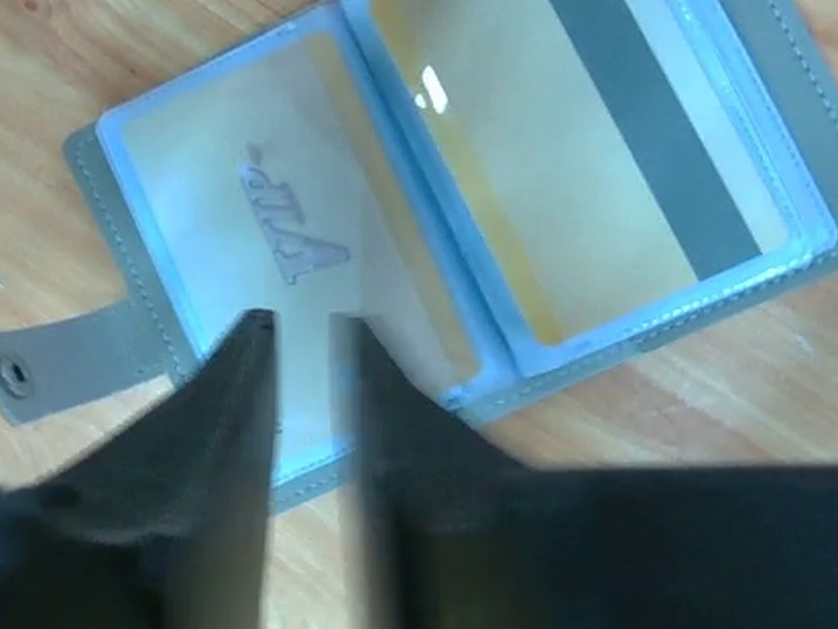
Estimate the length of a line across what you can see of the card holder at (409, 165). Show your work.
Physical span ≈ 17.8 cm
Edges: (60, 408), (796, 14)
Span in pixels = √((796 − 60)² + (408 − 14)²) = 835 px
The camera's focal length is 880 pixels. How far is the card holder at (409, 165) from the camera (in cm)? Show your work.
Depth = focal length × physical span ÷ span in pixels = 880 × 17.8 ÷ 835 = 18.8 cm
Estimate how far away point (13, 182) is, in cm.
23.6
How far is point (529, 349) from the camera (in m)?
0.188
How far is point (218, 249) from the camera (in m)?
0.200
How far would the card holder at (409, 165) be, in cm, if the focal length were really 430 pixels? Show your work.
Depth = focal length × physical span ÷ span in pixels = 430 × 17.8 ÷ 835 = 9.2 cm
